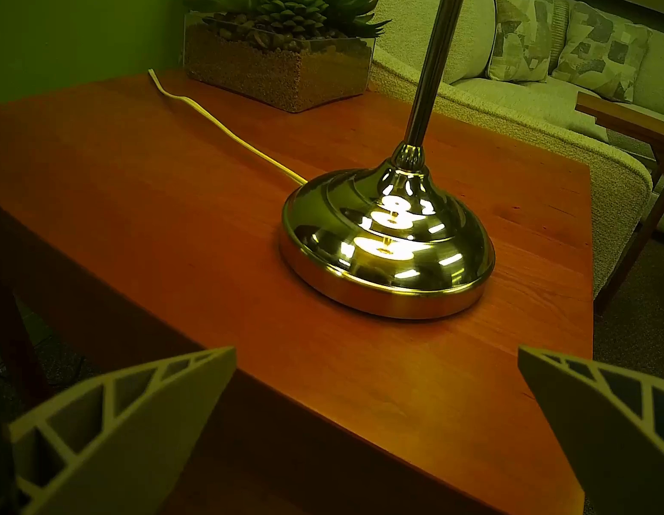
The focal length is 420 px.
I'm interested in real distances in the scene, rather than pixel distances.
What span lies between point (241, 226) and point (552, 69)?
7.604 feet

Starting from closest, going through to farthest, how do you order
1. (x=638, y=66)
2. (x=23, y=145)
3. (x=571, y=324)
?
1. (x=571, y=324)
2. (x=23, y=145)
3. (x=638, y=66)

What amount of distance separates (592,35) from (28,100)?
2.38 meters

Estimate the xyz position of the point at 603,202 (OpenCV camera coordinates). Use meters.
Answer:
(0.412, -0.083, 0.578)

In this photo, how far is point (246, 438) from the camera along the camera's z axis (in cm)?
22.2

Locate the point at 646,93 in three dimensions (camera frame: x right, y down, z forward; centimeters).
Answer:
(170.9, -89.7, 193.6)

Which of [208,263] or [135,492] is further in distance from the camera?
[208,263]

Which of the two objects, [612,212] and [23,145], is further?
[612,212]

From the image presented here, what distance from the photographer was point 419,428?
0.609ft

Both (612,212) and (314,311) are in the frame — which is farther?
(612,212)

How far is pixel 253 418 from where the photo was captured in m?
0.21

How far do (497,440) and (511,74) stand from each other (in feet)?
6.34

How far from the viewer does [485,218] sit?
1.182ft

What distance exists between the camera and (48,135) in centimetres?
37.8

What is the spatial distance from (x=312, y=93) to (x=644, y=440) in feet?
1.76

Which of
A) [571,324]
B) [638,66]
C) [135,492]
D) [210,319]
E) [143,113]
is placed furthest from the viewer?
[638,66]

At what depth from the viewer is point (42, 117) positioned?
0.41 meters

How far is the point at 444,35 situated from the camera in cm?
21.3

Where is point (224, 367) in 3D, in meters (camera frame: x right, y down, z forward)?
(-0.028, 0.028, 0.109)

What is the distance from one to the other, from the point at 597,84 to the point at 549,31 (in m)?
0.39

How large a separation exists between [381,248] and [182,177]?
194 mm

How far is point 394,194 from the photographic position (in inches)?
10.14

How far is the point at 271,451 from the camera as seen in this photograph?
0.22 meters
